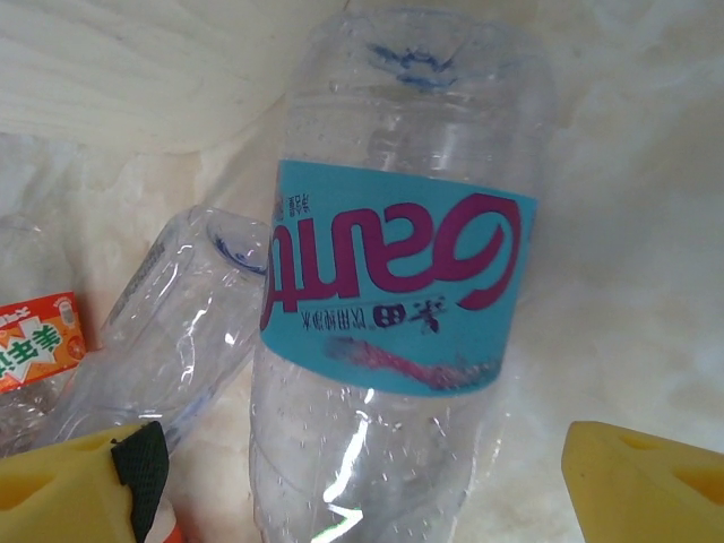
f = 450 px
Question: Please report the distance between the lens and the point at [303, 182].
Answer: roughly 0.101 m

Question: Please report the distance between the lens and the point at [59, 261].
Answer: roughly 0.251 m

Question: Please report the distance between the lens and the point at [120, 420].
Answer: roughly 0.188 m

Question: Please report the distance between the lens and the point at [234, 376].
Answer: roughly 0.202 m

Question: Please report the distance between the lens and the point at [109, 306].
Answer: roughly 0.255 m

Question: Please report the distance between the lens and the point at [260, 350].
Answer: roughly 0.118 m

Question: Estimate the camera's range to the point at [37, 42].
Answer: roughly 0.115 m

